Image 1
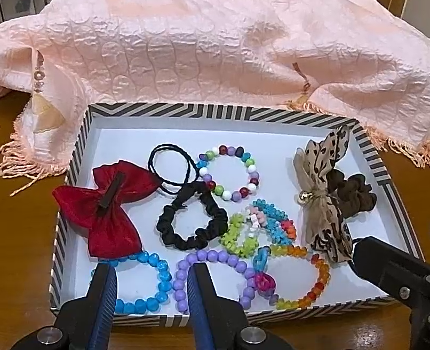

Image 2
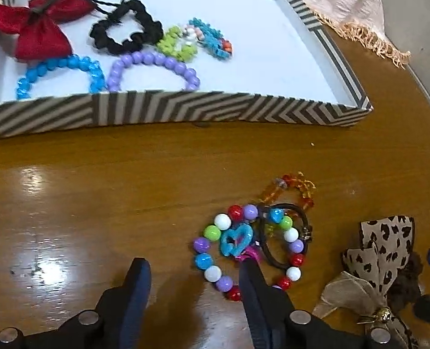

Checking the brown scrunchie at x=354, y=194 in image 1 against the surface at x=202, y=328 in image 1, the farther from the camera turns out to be the brown scrunchie at x=354, y=194 in image 1.
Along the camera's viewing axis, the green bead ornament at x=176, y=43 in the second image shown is 22cm out.
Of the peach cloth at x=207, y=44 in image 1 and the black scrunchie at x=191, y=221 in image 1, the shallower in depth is the black scrunchie.
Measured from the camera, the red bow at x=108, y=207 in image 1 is 26cm away.
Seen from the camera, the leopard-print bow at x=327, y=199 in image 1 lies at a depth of 31cm.
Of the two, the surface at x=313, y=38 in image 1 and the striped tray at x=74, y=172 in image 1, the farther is the surface at x=313, y=38 in image 1.
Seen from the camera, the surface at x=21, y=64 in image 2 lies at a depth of 16cm.
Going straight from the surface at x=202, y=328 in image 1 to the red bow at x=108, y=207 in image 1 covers 19cm.
